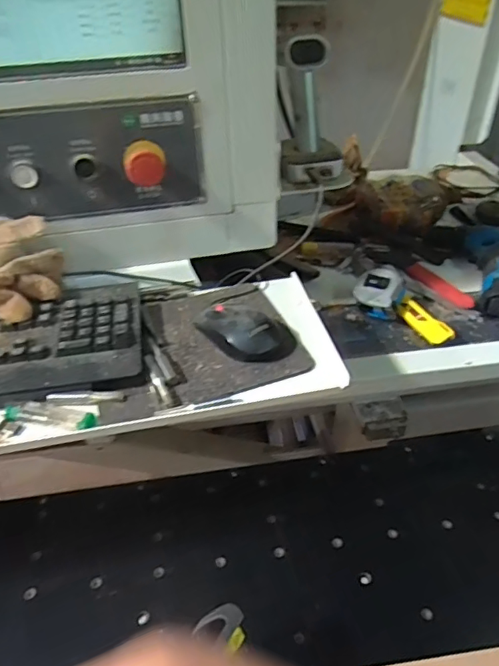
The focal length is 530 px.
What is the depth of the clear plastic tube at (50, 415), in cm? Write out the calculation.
Opposite edges: (4, 409), (97, 420)
True size ≈ 8.8 cm
Apparent size = √((97 - 4)² + (420 - 409)²) = 94 px
Depth = focal length · true size / apparent size = 530 · 8.8 / 94 = 49.6 cm
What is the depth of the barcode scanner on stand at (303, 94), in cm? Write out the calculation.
Opposite edges: (309, 35), (309, 183)
True size ≈ 19.3 cm
Apparent size = 183 - 35 = 148 px
Depth = focal length · true size / apparent size = 530 · 19.3 / 148 = 69.1 cm
